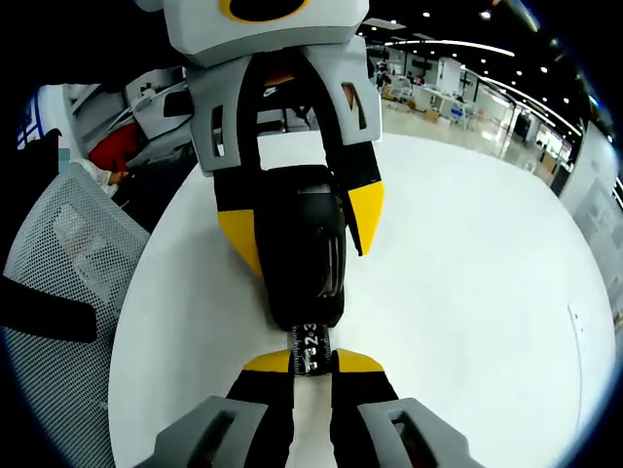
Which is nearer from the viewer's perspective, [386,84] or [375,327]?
[375,327]

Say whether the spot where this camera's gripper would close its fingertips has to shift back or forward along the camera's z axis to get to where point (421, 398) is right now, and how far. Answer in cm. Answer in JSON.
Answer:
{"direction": "back", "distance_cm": 2.5}

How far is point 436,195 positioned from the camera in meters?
0.231

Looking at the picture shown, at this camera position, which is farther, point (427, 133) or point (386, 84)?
point (386, 84)

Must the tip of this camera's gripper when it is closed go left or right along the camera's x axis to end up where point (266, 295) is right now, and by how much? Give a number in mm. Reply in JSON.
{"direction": "left", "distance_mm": 42}

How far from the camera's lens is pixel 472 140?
8.154 feet

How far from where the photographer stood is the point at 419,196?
0.228 meters

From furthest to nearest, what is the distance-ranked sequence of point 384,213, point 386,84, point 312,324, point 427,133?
point 386,84, point 427,133, point 384,213, point 312,324

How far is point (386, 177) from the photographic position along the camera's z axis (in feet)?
0.826

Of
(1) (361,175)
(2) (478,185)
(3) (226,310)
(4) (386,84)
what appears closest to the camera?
(1) (361,175)

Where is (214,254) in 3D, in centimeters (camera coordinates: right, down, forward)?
(-9.6, 0.6, 18.3)

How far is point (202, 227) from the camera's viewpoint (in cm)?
20.8

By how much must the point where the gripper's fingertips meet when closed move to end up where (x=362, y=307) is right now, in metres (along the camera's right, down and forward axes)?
(0.033, -0.018, 0.022)

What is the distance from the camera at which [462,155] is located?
0.339 meters

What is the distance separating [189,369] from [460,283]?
24.1cm

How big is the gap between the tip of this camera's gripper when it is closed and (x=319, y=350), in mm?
9

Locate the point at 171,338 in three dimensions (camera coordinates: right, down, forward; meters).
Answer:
(-0.118, 0.075, 0.130)

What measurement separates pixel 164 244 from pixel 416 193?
31.1 cm

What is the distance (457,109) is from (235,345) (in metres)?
4.791

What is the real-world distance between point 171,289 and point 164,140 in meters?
1.083

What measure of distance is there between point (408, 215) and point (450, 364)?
154 mm

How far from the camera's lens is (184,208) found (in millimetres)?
236

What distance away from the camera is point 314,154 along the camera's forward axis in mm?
336

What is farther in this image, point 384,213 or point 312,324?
point 384,213

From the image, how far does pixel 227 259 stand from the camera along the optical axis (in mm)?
180

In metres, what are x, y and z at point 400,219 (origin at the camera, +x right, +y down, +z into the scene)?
(0.091, -0.030, 0.202)

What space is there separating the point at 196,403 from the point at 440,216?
0.295m
